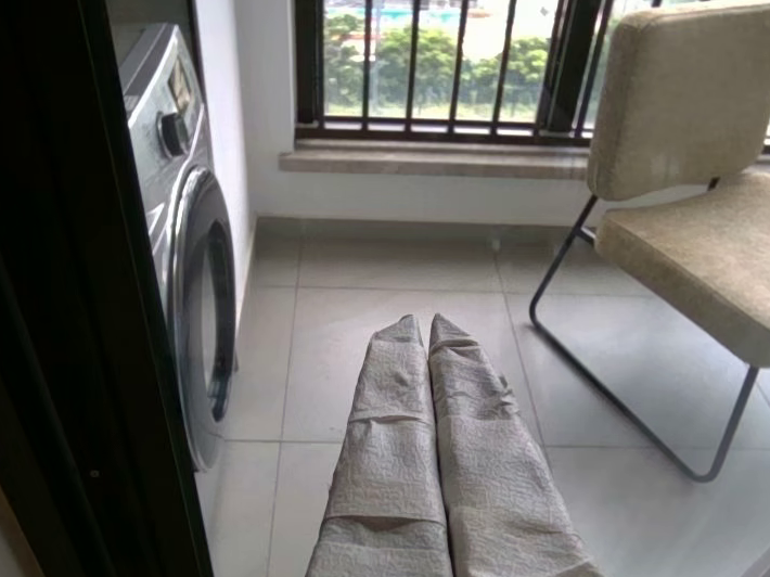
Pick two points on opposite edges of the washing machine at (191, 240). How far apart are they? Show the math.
Actual size ≈ 61.6 cm
Endpoints: (150, 25), (225, 418)
Size in pixels = √((225 - 150)² + (418 - 25)²) = 400 px
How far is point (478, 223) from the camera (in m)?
2.091
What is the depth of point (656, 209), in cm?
158.2
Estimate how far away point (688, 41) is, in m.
1.436
